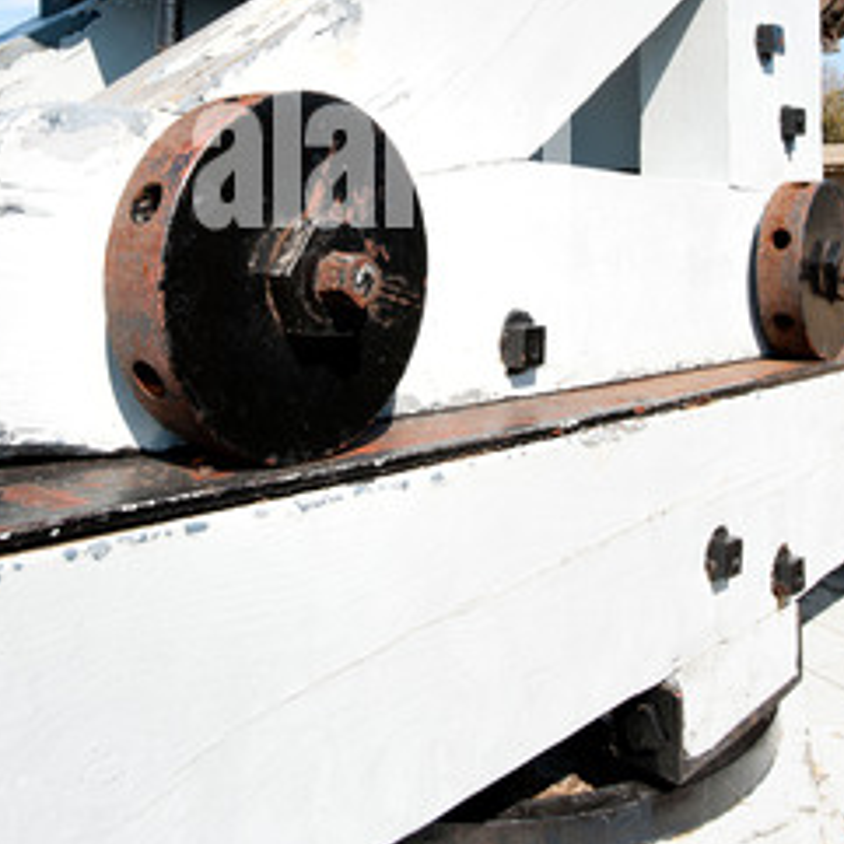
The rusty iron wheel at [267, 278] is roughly 0.39 m across.
